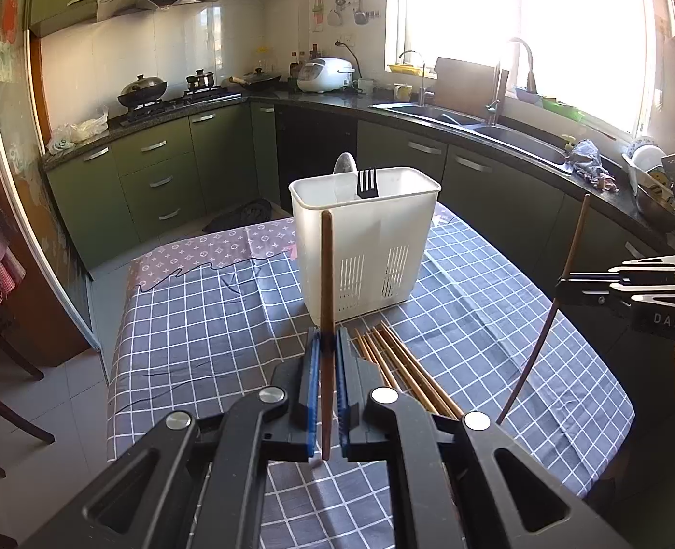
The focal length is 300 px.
pixel (462, 315) depth value: 354 millimetres
pixel (357, 279) depth value: 307 millimetres
pixel (300, 217) depth value: 251 millimetres
